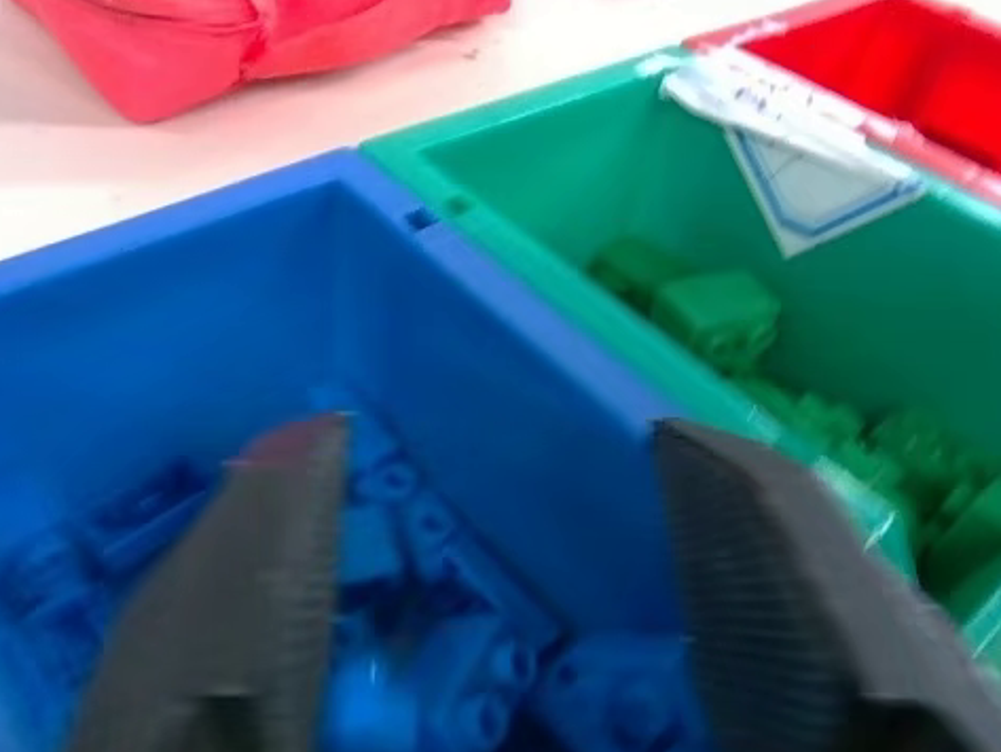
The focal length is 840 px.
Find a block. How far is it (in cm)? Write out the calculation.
Pixel: (722, 314)
Edges: (678, 280), (767, 348)
Size in pixels = √((767 - 678)² + (348 - 280)²) = 112 px
Actual size ≈ 3.4 cm
Distance = focal length × actual size / size in pixels = 840 × 3.4 / 112 = 25.5 cm
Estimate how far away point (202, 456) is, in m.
0.21
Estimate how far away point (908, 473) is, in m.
0.22
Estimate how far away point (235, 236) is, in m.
0.18
